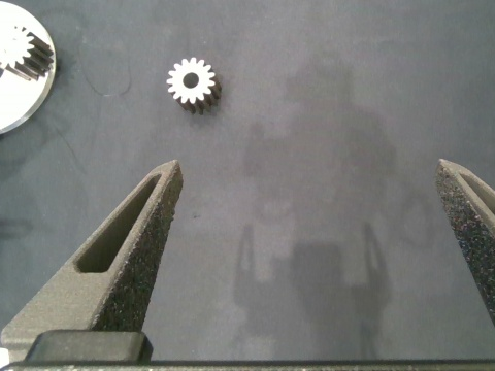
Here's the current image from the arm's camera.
how wide the smaller gear near (x=195, y=88) is in inches? -> In reality, the smaller gear near (x=195, y=88) is 1.8 inches wide.
